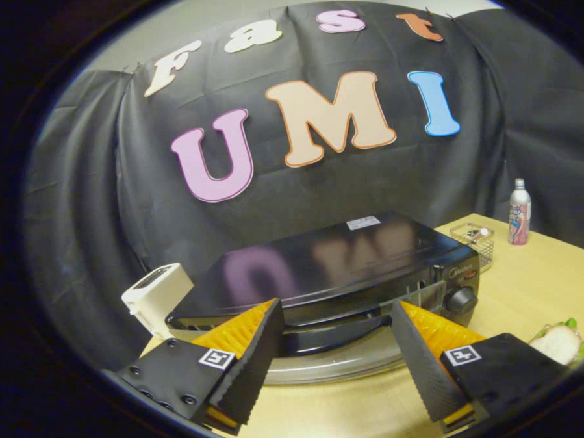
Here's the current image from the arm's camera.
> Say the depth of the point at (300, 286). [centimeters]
18.4 cm.
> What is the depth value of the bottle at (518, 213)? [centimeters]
28.3 cm.
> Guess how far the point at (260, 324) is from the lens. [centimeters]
11.0 cm.
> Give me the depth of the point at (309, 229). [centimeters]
65.9 cm.
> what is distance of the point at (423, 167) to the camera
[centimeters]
58.2 cm.
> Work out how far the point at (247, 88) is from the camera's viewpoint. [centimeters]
55.9 cm.
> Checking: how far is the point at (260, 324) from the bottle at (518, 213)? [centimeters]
57.8 cm.
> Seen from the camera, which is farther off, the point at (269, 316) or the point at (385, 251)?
The point at (385, 251).
